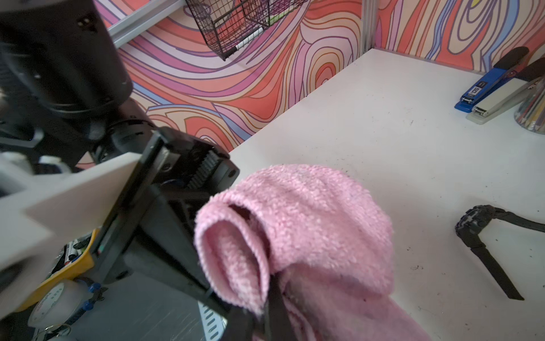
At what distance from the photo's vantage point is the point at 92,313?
18.81 inches

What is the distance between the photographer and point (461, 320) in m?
0.270

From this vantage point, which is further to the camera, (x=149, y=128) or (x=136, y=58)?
(x=136, y=58)

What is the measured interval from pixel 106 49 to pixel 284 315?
0.174 meters

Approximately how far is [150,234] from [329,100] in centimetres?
63.3

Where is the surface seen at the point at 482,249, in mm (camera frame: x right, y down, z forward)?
(321, 107, 278)

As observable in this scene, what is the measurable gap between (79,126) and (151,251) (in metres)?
0.111

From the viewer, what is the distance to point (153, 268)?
0.113m

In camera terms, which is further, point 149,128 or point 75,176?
point 149,128

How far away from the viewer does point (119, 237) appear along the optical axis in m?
0.116

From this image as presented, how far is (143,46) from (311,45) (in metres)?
0.494

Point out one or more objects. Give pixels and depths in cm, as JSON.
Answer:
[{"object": "worktop", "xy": [383, 132], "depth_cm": 48.4}, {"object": "blue stapler", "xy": [487, 85], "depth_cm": 40.6}]

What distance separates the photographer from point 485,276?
28.6cm

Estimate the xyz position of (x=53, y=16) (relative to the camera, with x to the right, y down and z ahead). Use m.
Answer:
(-0.112, -0.076, 0.101)

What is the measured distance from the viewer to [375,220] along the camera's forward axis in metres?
0.099

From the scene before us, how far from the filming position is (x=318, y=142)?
0.538m

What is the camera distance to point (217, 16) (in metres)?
0.453

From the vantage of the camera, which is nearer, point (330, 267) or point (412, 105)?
point (330, 267)
